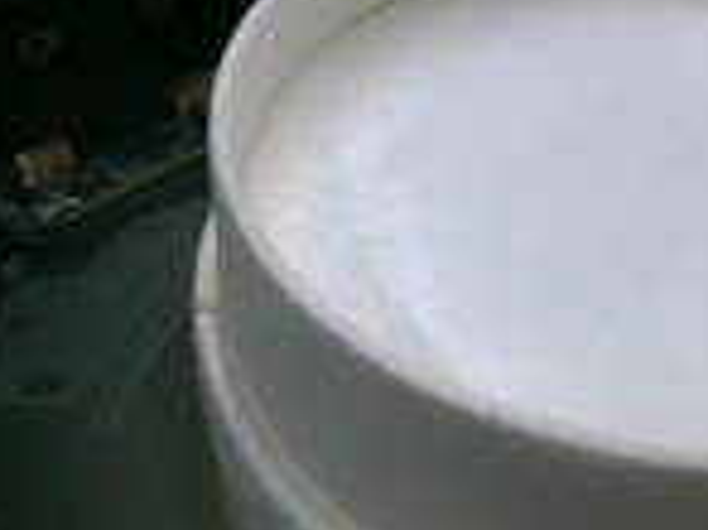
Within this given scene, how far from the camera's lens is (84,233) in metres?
0.171

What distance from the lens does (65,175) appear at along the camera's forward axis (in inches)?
7.08

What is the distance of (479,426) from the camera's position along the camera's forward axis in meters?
0.054

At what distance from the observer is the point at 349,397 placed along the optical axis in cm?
5.9

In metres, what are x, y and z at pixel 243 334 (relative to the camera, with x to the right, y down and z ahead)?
(-0.007, 0.004, 0.068)

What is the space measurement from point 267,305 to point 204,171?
0.387 feet

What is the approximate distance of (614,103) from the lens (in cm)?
7.8

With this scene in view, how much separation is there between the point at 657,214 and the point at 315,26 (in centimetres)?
3.1

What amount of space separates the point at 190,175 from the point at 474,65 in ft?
0.336

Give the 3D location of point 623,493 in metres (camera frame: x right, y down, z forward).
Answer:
(0.014, 0.012, 0.052)

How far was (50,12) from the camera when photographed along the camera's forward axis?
0.538 feet

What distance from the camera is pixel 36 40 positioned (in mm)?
167

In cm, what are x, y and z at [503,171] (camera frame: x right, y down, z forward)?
(1.1, -0.7, 7.5)

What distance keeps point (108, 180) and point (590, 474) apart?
0.451ft

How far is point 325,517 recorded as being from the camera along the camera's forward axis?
0.215 feet

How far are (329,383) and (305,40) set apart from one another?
0.033 metres

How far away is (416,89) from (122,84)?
10.8cm

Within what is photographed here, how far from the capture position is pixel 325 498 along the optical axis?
0.065 meters
